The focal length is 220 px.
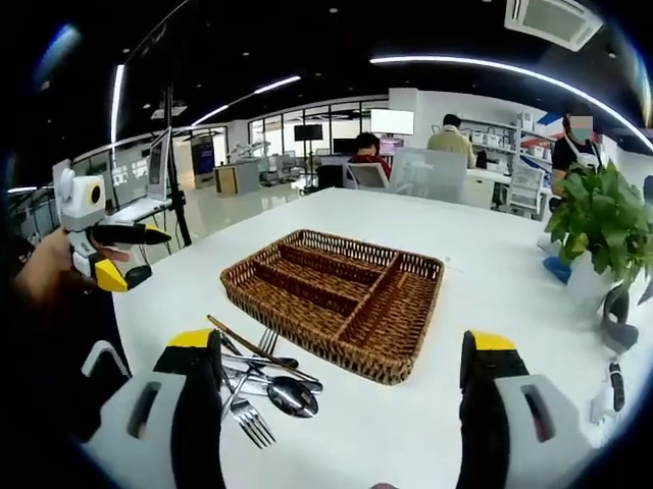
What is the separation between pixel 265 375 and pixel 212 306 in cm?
19.3

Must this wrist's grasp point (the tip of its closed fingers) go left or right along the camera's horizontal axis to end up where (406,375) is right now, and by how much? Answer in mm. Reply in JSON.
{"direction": "right", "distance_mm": 72}

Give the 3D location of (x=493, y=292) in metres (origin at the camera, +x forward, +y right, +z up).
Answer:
(0.354, 0.323, -0.116)

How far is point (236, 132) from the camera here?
538.7cm

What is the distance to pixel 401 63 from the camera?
3028mm

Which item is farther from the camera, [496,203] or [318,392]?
[496,203]

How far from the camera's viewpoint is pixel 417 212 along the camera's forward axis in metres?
0.80

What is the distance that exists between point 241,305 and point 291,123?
6076mm

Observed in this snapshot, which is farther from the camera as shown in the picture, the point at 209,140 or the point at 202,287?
the point at 209,140

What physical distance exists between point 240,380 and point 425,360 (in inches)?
9.90

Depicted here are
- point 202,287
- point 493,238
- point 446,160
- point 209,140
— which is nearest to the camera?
point 202,287

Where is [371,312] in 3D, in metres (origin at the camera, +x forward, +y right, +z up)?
(0.329, 0.054, -0.121)

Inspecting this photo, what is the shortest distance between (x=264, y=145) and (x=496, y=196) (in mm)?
5383

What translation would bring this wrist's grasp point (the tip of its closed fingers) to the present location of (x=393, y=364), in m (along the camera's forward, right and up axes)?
(0.066, 0.047, -0.079)

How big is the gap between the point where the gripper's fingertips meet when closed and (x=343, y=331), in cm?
13.9

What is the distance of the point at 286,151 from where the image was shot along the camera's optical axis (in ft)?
18.02

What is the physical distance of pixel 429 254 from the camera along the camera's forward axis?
503 millimetres

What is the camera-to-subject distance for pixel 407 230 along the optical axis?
0.64 metres

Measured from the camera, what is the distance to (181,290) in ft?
1.22

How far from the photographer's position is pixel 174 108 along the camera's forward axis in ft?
9.77

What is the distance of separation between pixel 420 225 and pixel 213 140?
6623mm

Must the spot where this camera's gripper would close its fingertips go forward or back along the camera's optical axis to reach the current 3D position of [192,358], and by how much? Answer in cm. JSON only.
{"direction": "back", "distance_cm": 6.4}

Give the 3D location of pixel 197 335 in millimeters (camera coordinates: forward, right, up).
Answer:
(83, -71, -50)

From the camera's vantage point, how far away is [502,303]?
1.072 ft

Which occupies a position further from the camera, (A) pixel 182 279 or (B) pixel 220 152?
(B) pixel 220 152

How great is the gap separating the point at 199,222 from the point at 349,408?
3.68 meters

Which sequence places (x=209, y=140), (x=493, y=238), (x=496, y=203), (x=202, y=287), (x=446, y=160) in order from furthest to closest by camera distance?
(x=209, y=140), (x=496, y=203), (x=446, y=160), (x=493, y=238), (x=202, y=287)
